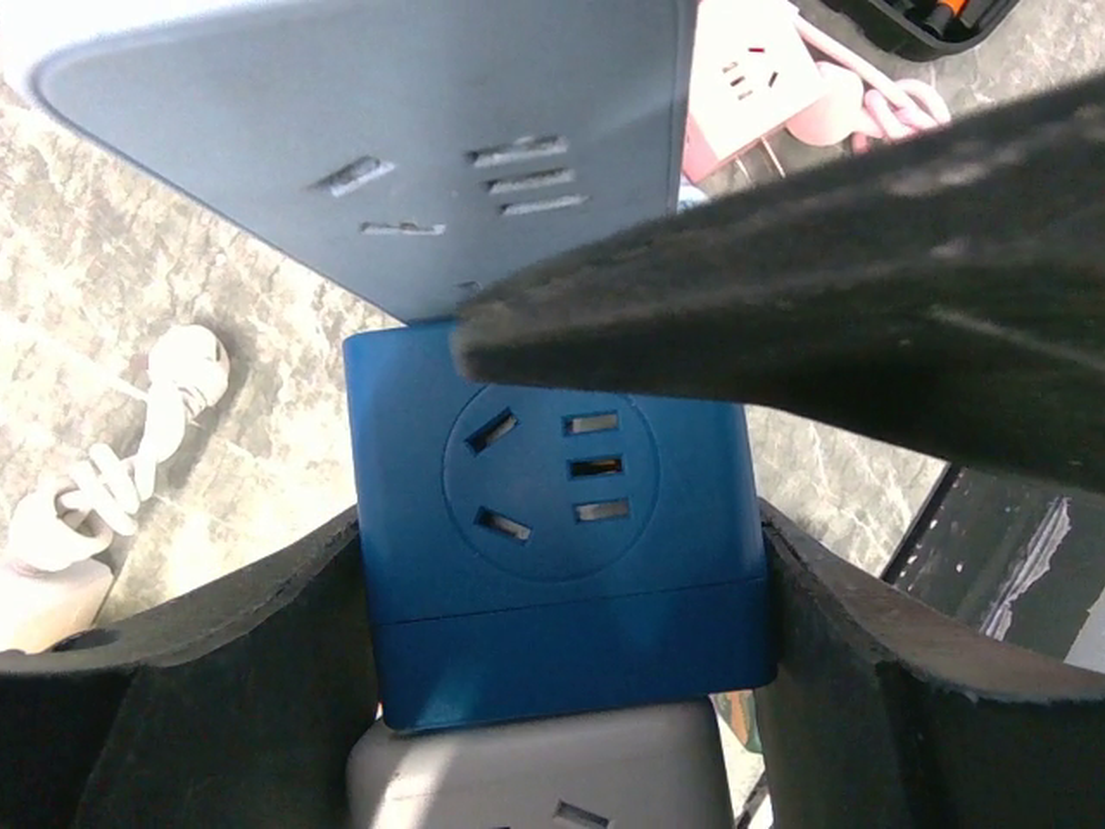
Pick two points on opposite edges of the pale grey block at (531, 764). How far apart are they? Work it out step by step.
Physical size ≈ 5.3 cm
Edges: (349, 764), (722, 764)
Apparent size = 722 - 349 = 373 px
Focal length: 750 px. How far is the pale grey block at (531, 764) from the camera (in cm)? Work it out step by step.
Depth = focal length · physical size / apparent size = 750 · 5.3 / 373 = 10.7 cm
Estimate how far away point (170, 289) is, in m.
0.328
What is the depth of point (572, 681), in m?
0.105
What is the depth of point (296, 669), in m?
0.090
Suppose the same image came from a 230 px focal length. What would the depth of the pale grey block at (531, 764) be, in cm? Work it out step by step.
Depth = focal length · physical size / apparent size = 230 · 5.3 / 373 = 3.3 cm
